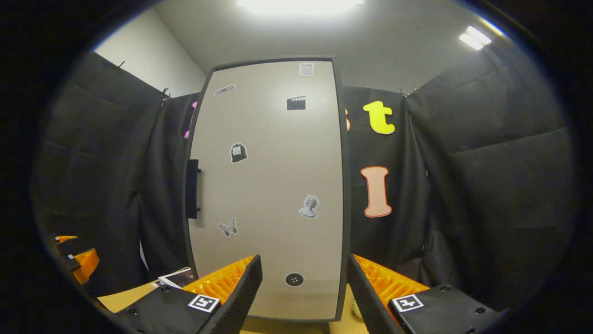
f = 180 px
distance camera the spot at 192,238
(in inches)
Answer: 13.6
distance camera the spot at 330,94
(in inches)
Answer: 15.4
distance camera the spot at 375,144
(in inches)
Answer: 38.6
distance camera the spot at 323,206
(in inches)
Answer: 13.6
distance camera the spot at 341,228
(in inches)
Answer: 13.1
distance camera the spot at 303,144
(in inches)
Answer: 14.6
